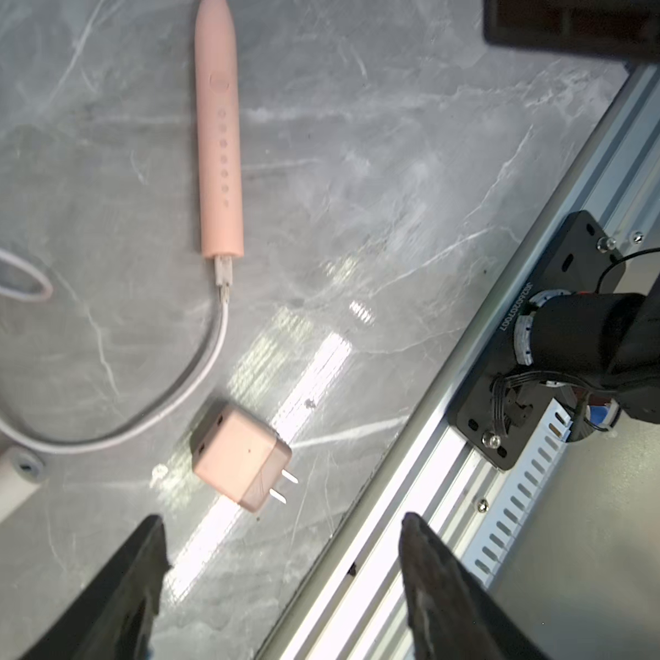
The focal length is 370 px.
how far do the fingers have to go forward to get to the pink electric toothbrush at column 213, row 37
Tell me briefly. 19 cm forward.
to point at the pink electric toothbrush at column 213, row 37 how must the gripper move in left right and up down
Answer in a sentence. Move the gripper 4 cm to the left and 13 cm up.
